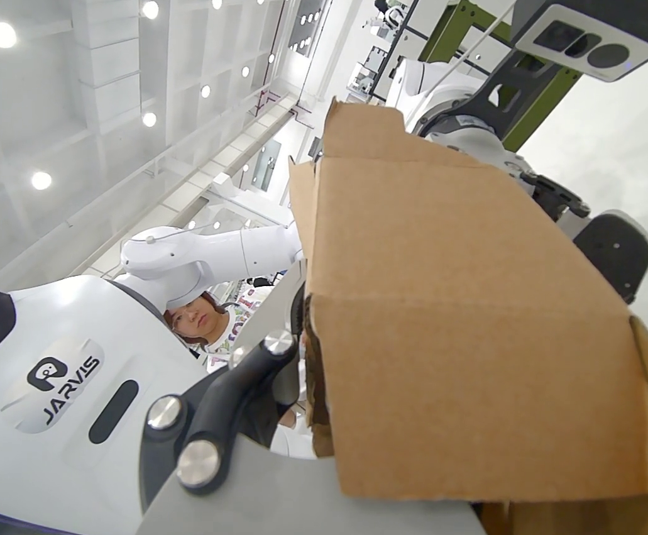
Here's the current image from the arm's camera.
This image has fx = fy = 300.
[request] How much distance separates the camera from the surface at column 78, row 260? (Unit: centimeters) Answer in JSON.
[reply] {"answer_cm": 436.8}
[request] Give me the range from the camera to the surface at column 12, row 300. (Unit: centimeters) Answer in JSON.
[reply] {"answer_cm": 35.5}
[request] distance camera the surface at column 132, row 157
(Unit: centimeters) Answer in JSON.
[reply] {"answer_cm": 467.3}
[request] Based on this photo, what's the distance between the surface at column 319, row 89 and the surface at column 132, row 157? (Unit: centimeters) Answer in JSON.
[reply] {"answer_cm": 403.0}
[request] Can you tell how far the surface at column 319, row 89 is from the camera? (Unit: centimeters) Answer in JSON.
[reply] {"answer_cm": 636.4}
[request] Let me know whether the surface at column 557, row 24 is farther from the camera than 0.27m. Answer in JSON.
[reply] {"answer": false}
